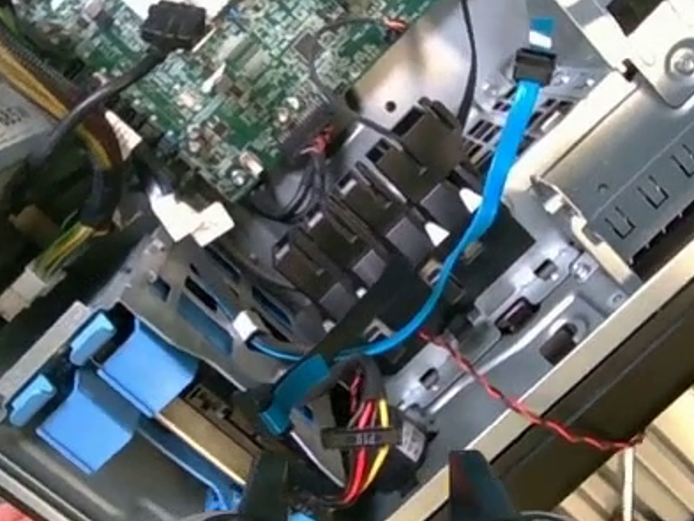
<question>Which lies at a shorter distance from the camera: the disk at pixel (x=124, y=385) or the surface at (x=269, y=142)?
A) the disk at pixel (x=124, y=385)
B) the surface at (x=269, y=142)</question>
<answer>A) the disk at pixel (x=124, y=385)</answer>
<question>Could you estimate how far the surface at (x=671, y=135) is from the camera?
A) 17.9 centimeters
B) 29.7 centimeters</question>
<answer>B) 29.7 centimeters</answer>
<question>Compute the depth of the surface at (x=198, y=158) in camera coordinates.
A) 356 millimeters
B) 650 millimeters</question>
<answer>A) 356 millimeters</answer>
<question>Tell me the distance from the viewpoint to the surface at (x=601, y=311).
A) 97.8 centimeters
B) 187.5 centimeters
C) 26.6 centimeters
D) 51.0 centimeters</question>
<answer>C) 26.6 centimeters</answer>
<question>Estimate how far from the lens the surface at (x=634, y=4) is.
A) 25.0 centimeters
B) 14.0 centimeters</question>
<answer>A) 25.0 centimeters</answer>
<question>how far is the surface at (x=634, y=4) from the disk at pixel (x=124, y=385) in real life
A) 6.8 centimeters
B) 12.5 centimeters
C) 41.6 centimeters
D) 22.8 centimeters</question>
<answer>D) 22.8 centimeters</answer>
